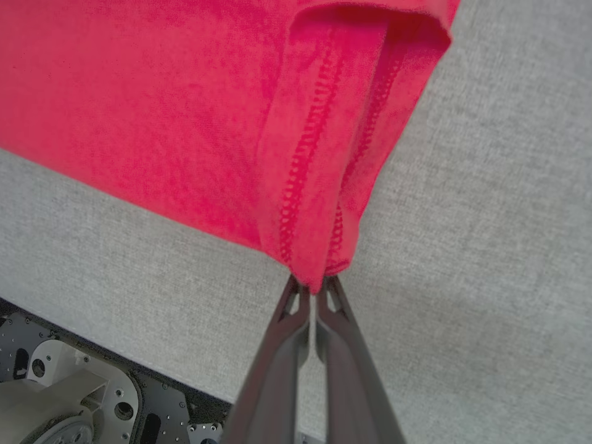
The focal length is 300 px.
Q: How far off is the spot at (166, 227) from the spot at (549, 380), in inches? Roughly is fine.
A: A straight line from the spot at (549, 380) to the spot at (166, 227) would be 7 in long.
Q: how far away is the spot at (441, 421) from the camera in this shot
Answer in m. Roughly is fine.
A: Seen from the camera, the spot at (441, 421) lies at a depth of 0.12 m.
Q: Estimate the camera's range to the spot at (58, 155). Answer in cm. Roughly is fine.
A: From where the picture was taken, the spot at (58, 155) is about 14 cm away.
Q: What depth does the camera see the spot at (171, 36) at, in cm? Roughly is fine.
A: Measured from the camera, the spot at (171, 36) is 12 cm away.
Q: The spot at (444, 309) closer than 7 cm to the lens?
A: no
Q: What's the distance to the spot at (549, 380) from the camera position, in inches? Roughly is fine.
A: The spot at (549, 380) has a depth from the camera of 4 in.
